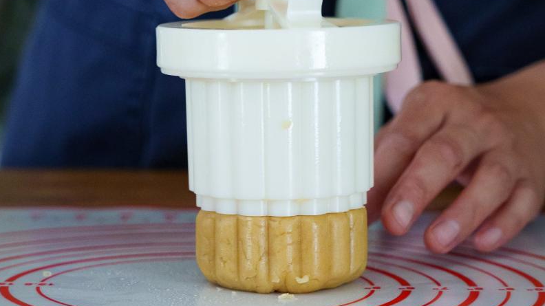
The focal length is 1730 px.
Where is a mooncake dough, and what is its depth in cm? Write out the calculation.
Position in the image: (281, 250)
Endpoints: (195, 250), (366, 250)
Size in the image = 366 − 195 = 171 px
Actual size ≈ 7.0 cm
Depth = focal length × actual size ÷ size in the image = 1730 × 7.0 ÷ 171 = 70.8 cm
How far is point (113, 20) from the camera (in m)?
1.038
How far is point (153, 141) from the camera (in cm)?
104.9
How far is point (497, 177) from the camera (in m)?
0.814
